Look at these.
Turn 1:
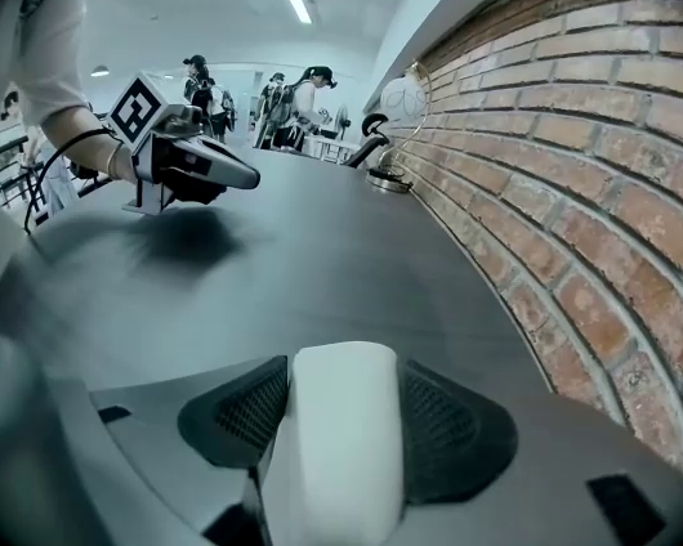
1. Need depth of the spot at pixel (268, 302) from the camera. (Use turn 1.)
6.5 in
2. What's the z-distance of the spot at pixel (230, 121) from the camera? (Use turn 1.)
133.9 in
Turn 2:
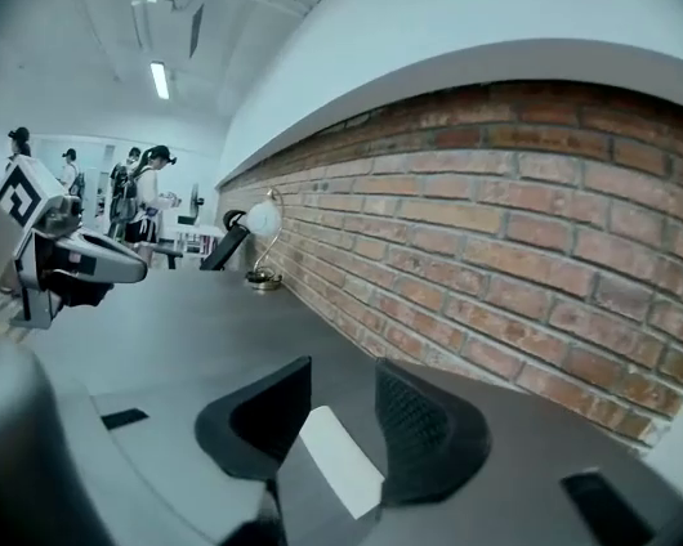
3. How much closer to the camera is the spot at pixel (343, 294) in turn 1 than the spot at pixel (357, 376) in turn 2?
8.7 in
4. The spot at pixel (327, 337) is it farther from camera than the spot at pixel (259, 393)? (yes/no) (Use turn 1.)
yes
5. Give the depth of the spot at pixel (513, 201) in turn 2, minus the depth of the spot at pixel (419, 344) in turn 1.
4.0 in
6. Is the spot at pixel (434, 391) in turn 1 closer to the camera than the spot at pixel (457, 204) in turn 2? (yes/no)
yes
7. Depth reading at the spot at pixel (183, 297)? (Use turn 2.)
21.6 in
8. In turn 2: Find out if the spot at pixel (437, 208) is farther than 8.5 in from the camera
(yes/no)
yes
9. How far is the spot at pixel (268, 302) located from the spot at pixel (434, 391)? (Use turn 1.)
5.7 in
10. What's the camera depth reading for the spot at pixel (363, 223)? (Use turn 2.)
21.6 in
